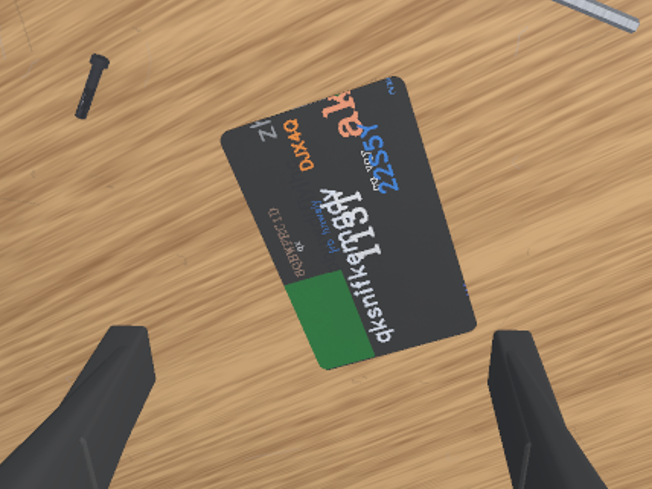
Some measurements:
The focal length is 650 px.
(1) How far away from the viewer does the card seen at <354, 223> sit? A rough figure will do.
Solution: It's roughly 8 inches from the lens.
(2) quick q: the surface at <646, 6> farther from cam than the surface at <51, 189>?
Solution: No
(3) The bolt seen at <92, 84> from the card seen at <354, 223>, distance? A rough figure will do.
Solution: Around 3 inches.
